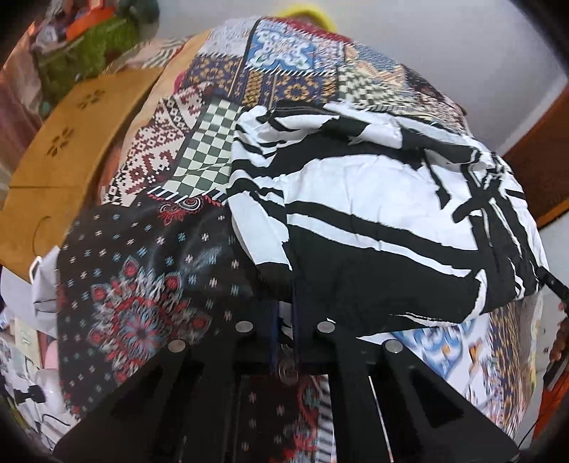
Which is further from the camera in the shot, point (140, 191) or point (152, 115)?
point (152, 115)

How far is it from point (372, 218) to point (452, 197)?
0.109 meters

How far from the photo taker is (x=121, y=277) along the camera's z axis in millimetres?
126

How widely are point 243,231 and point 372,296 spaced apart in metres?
0.089

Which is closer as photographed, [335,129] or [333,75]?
[335,129]

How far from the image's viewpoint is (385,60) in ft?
1.330

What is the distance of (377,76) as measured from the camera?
391 millimetres

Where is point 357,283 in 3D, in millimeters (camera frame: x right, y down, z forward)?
(46, 34, 130)

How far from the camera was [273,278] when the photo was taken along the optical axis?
4.47 inches

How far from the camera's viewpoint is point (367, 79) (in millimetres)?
339

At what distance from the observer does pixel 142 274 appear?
13.2 centimetres

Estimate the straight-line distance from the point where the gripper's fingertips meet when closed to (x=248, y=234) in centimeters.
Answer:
3.9

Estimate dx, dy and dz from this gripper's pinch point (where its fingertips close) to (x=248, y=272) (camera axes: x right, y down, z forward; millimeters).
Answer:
(-27, -3, 26)

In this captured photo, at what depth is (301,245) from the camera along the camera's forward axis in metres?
0.139

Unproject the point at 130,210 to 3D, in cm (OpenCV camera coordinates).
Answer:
(-13.8, -1.7, 15.8)

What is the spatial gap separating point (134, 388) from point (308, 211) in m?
0.141

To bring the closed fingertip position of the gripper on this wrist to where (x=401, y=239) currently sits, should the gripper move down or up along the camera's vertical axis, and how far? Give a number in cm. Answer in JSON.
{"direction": "up", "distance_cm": 2.8}

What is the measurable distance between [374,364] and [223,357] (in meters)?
0.051

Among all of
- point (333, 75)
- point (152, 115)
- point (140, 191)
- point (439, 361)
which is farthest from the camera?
point (333, 75)

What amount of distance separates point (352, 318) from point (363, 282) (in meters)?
0.024

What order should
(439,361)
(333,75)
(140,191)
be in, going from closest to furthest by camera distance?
1. (439,361)
2. (140,191)
3. (333,75)

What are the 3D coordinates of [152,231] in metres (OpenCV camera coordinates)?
(-0.105, 0.001, 0.150)

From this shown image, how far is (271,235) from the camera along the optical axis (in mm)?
126

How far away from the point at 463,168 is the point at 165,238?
318 millimetres

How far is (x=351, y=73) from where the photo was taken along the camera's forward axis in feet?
1.073

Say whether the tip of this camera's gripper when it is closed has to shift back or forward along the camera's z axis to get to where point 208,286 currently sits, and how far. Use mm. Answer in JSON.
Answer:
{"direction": "forward", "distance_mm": 22}

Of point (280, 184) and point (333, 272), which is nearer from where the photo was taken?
point (333, 272)
